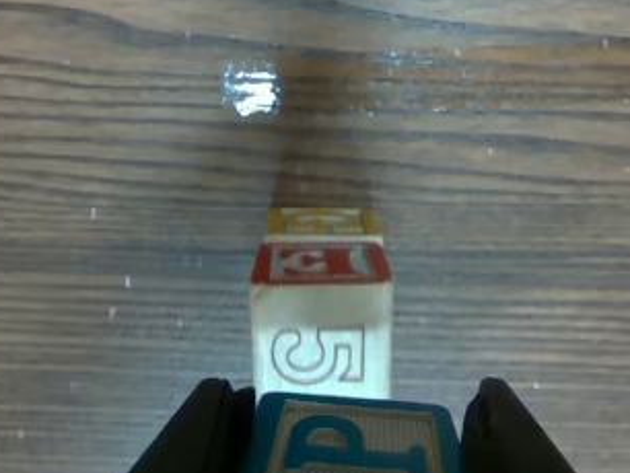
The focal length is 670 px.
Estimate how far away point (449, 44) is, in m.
0.186
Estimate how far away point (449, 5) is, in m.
0.184
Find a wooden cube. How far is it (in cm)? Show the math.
Location: (322, 282)
Endpoints: (252, 319), (392, 319)
Apparent span = 392 - 252 = 140 px
Physical span ≈ 2.9 cm
Distance = focal length · physical span / apparent span = 670 · 2.9 / 140 = 13.9 cm
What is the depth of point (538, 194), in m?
0.196
